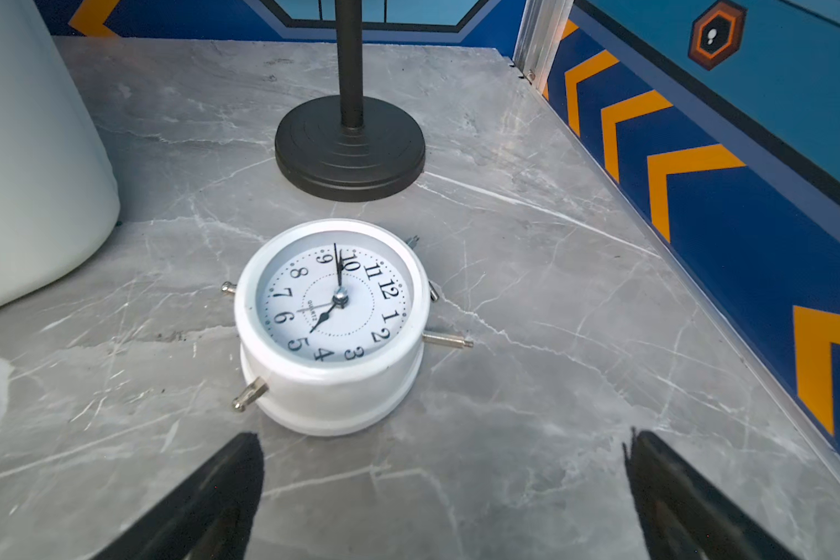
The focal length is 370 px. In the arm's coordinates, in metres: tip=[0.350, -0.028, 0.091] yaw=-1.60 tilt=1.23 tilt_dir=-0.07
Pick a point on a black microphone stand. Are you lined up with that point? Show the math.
Black microphone stand: pixel (350, 147)
Going straight down, the gripper lands at: (415, 514)
Error right in the picture: about -0.059 m
Error up in the picture: about 0.201 m
Picture right, in the arm's axes = (cos(yaw), sin(yaw)) = (cos(-1.60), sin(-1.60)) = (-0.029, -1.000)
Picture up, in the arm's axes = (-sin(yaw), cos(yaw)) = (1.000, -0.029)
Move = error right * picture right + error up * picture up = -0.059 * (-0.029, -1.000) + 0.201 * (1.000, -0.029) = (0.203, 0.053) m
Goal = tip + move = (0.350, -0.028) + (0.203, 0.053) = (0.553, 0.025) m
Length of the move = sqrt(0.203^2 + 0.053^2) = 0.210 m
Lined up (within 0.02 m)? 0.210 >= 0.02, so no
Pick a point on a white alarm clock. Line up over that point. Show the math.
White alarm clock: pixel (331, 313)
Going straight down, the gripper lands at: (415, 514)
Error right in the picture: about -0.043 m
Error up in the picture: about 0.062 m
Picture right, in the arm's axes = (cos(yaw), sin(yaw)) = (cos(-1.60), sin(-1.60)) = (-0.029, -1.000)
Picture up, in the arm's axes = (-sin(yaw), cos(yaw)) = (1.000, -0.029)
Move = error right * picture right + error up * picture up = -0.043 * (-0.029, -1.000) + 0.062 * (1.000, -0.029) = (0.063, 0.041) m
Goal = tip + move = (0.350, -0.028) + (0.063, 0.041) = (0.413, 0.013) m
Length of the move = sqrt(0.063^2 + 0.041^2) = 0.075 m
Already lined up (within 0.02 m)? 0.075 >= 0.02, so no
